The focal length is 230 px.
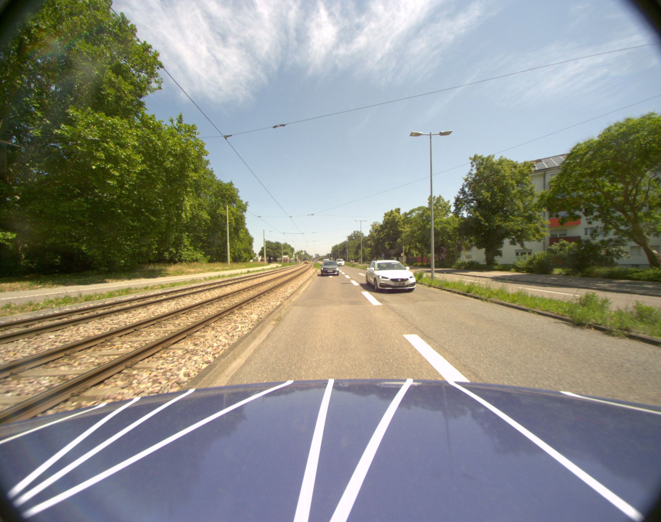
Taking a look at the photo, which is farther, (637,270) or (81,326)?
(637,270)

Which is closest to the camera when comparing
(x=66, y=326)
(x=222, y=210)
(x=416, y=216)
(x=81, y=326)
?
(x=81, y=326)

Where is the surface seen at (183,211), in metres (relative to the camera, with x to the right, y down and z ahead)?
(-14.43, -5.02, 22.56)

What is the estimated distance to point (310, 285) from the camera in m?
15.5

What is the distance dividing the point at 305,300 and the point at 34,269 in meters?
27.6

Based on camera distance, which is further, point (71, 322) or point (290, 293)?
point (290, 293)

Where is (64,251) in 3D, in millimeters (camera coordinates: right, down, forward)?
(-31914, -1429, 27739)

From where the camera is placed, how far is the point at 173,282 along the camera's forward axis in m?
15.4

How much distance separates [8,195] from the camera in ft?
45.5

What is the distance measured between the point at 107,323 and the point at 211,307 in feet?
8.69

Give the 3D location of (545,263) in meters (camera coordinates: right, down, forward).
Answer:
(17.95, 0.00, 19.48)

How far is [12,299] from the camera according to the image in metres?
8.84

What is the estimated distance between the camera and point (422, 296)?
8473mm

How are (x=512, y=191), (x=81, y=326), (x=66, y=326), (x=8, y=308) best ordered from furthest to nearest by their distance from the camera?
(x=512, y=191) > (x=8, y=308) > (x=66, y=326) > (x=81, y=326)

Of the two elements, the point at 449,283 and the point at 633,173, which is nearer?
the point at 449,283

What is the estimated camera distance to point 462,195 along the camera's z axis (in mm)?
28104

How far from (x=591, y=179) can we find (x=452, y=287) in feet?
59.6

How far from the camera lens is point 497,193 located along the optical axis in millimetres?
23874

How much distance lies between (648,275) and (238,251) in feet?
257

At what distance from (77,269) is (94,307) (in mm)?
28862

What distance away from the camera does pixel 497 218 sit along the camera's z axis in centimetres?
2404

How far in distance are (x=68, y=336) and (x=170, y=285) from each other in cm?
891

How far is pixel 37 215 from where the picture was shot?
49.6 ft
